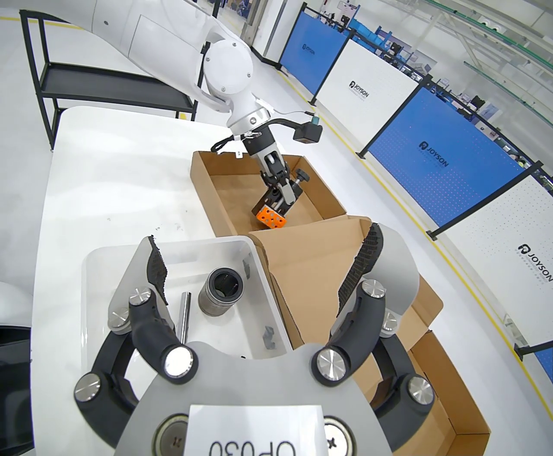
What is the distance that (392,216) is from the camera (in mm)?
2328

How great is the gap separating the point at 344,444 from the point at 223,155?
0.48 metres

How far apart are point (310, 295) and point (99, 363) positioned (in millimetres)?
306

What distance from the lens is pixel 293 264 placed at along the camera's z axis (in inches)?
14.38

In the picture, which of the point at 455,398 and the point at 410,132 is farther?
the point at 410,132

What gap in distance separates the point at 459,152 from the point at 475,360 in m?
2.13

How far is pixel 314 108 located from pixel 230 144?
3.57 meters

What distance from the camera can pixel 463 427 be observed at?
0.34 m

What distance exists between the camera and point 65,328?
243 millimetres

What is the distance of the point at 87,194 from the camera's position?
0.35m

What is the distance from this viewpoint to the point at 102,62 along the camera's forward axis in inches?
77.34

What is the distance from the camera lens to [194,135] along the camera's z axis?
54.8 centimetres

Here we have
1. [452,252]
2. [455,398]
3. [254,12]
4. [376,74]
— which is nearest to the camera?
[455,398]

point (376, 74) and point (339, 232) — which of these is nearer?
point (339, 232)

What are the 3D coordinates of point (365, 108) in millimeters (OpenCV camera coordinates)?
(1550, -1754, 2971)

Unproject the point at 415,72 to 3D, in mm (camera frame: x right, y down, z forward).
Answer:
(2040, -2025, 2502)

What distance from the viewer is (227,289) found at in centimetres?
30.4

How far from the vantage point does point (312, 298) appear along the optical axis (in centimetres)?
33.6

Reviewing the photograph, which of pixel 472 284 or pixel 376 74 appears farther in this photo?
pixel 376 74

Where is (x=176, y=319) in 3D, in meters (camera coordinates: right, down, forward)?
(-0.120, 0.132, 0.297)

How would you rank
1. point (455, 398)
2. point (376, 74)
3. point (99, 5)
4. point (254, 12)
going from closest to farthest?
point (99, 5) < point (455, 398) < point (376, 74) < point (254, 12)

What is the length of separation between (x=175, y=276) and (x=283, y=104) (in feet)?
10.88

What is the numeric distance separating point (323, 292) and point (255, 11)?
5.58 meters
